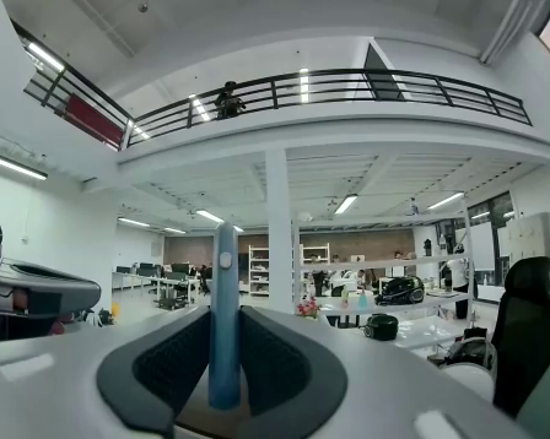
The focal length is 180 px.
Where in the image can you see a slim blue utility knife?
[225,316]

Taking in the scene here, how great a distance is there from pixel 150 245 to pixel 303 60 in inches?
273.67

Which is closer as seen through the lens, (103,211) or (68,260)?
(68,260)

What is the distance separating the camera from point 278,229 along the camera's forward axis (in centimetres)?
169.1

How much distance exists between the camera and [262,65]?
13.005ft

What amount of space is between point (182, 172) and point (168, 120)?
3.762 feet

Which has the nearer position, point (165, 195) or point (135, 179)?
point (135, 179)

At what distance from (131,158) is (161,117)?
34.97 inches

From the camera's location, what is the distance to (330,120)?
1805 millimetres

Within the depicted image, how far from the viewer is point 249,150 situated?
6.026ft

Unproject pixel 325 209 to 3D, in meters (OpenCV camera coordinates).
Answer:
(1.139, -0.230, 4.207)

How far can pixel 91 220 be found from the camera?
8.194 feet

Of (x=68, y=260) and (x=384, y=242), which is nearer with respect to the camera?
(x=68, y=260)

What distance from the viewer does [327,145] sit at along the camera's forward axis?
5.879ft

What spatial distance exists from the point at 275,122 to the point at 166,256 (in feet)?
18.630

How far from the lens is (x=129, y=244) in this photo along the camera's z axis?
4.616 m

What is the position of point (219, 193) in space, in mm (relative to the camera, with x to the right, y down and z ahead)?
(-1093, -533, 3539)

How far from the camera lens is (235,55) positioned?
11.860ft
